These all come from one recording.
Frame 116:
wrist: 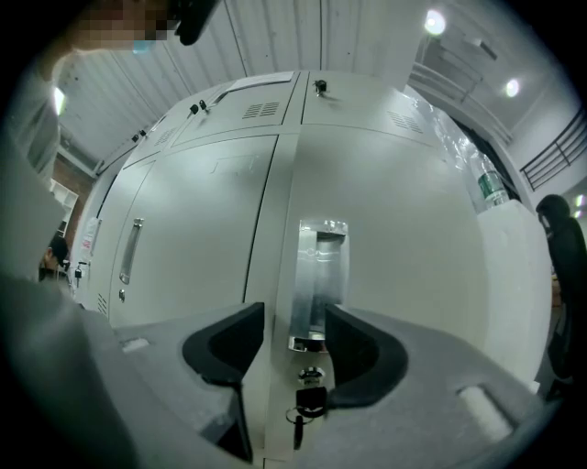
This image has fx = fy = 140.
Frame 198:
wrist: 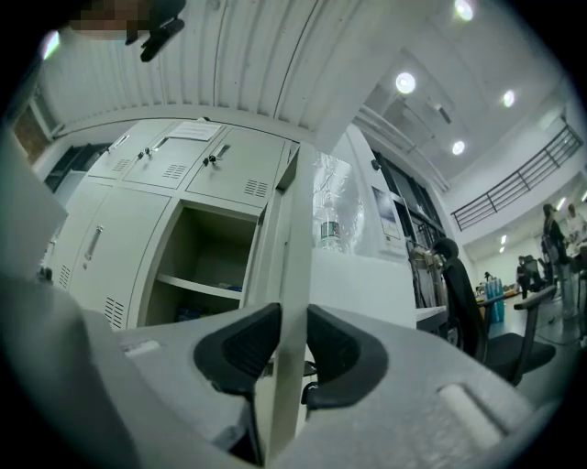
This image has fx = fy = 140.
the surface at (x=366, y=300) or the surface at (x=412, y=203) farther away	surface at (x=412, y=203)
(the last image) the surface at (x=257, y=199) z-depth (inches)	17
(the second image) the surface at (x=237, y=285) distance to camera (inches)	25
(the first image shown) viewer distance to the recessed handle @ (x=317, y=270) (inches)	4
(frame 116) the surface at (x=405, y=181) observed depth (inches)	6
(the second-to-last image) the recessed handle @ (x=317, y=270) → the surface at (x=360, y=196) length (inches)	4
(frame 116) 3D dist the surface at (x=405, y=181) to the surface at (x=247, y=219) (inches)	8
